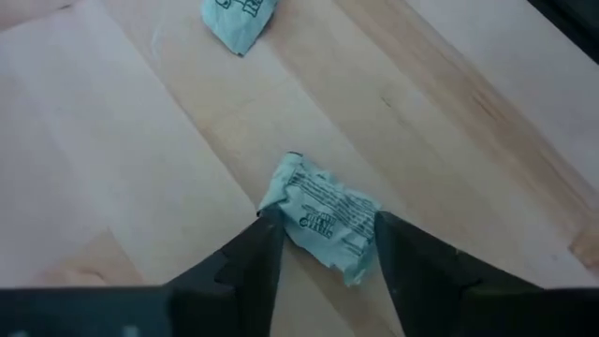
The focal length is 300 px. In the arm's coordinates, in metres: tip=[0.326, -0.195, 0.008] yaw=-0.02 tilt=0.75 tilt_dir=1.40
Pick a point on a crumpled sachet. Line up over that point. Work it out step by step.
Crumpled sachet: pixel (319, 215)
Where the gripper would land: (330, 224)
Gap right in the image ~ -0.005 m
Gap up in the image ~ 0.002 m
Image right, in the arm's axes = (cos(yaw), sin(yaw)) = (cos(-0.02), sin(-0.02)) = (1.000, -0.020)
Image up, in the arm's axes = (-sin(yaw), cos(yaw)) = (0.020, 1.000)
Move = gap right * image right + gap up * image up = -0.005 * (1.000, -0.020) + 0.002 * (0.020, 1.000) = (-0.005, 0.002) m
Target = tip + move = (0.326, -0.195) + (-0.005, 0.002) = (0.321, -0.193) m
Length of the move = sqrt((-0.005)**2 + 0.002**2) = 0.005 m
Already lined up (within 0.02 m)? 0.005 < 0.02, so yes
